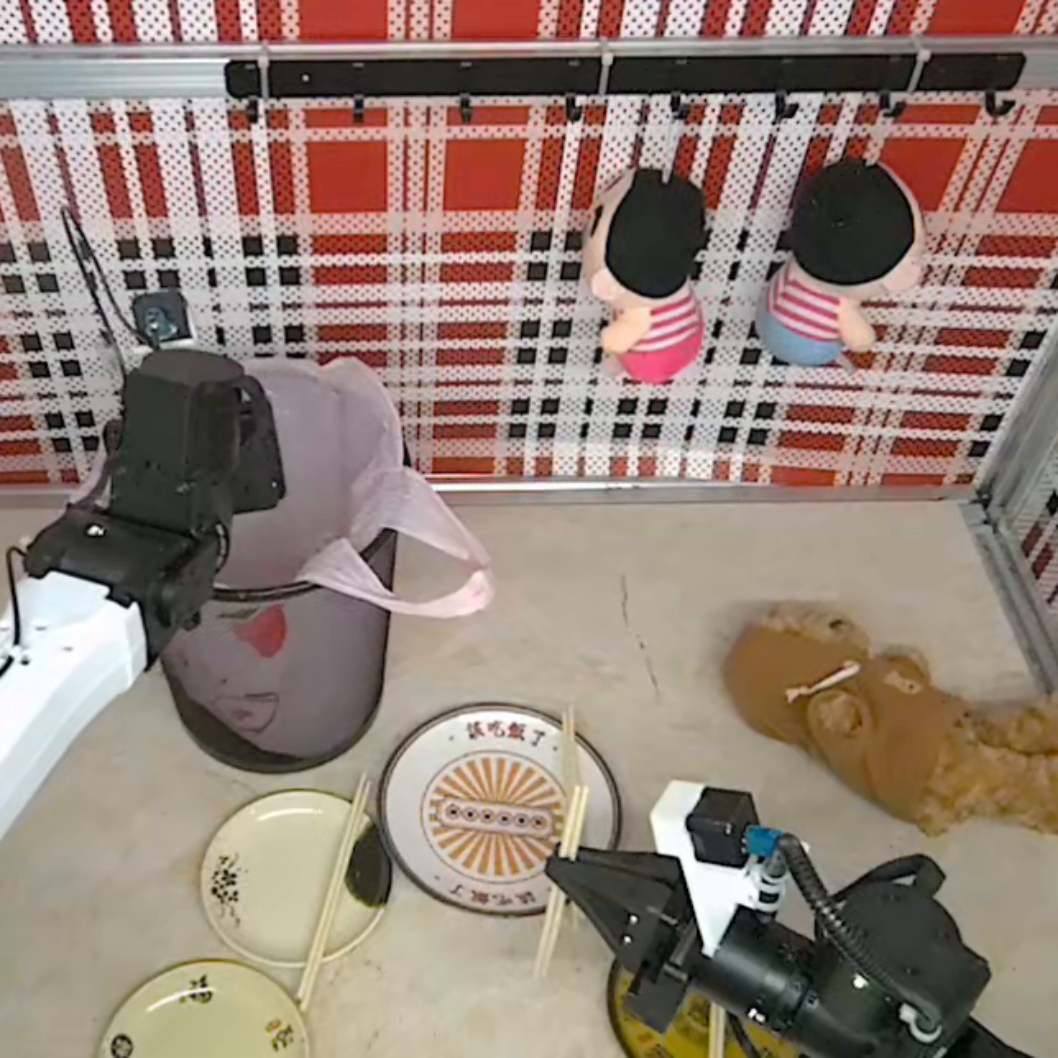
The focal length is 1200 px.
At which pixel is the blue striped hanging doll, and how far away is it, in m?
(856, 230), 0.934 m
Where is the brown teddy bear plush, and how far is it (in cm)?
(814, 677), 96.6 cm
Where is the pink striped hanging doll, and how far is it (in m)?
(648, 225), 0.967 m
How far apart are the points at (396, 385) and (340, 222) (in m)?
0.201
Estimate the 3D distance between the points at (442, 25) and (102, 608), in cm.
57.7
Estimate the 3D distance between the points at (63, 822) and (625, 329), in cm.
62.5
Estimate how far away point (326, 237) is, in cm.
106.3
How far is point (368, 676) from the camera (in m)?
1.072
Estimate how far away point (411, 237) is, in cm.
106.6
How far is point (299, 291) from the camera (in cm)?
110.9
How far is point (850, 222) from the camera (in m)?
0.933
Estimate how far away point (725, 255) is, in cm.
108.4
